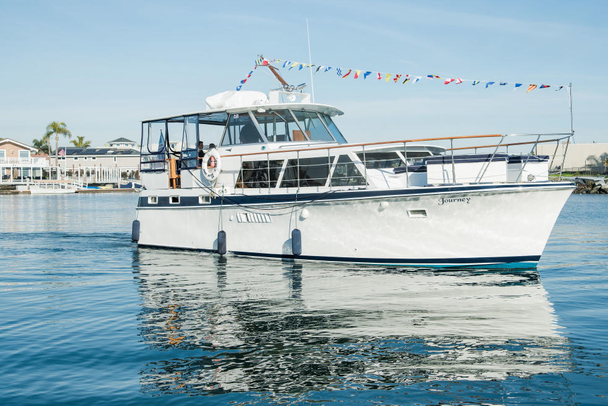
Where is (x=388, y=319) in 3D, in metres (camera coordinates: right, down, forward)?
(1.36, 1.86, 9.02)

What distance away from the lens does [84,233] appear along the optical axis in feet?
81.4

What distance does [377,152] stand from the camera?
13572mm

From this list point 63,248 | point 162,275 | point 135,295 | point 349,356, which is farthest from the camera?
point 63,248

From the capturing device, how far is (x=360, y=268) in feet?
43.8

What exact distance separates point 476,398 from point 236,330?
3.91m

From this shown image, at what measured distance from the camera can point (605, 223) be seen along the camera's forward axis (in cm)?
2704

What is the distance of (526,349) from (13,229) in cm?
2567

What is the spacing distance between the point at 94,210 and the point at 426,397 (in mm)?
41666

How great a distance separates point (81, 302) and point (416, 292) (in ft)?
21.2

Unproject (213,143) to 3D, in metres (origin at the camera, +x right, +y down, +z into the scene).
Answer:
(-2.57, -1.70, 16.01)

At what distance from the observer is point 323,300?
10.5 m

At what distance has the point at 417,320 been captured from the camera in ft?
29.2

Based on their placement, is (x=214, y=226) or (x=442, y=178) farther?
(x=214, y=226)

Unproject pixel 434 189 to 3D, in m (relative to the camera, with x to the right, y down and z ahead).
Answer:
(2.81, -0.30, 12.04)

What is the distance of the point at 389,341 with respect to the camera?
7.84 m

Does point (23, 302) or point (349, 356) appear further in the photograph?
point (23, 302)

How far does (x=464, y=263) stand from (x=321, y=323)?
4.99 meters

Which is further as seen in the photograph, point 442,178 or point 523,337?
point 442,178

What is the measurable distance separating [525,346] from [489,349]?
1.86ft

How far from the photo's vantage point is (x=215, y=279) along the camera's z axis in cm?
1292

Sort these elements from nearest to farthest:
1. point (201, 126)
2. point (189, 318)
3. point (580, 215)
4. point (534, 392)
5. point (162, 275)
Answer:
point (534, 392)
point (189, 318)
point (162, 275)
point (201, 126)
point (580, 215)

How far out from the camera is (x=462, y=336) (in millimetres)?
8000
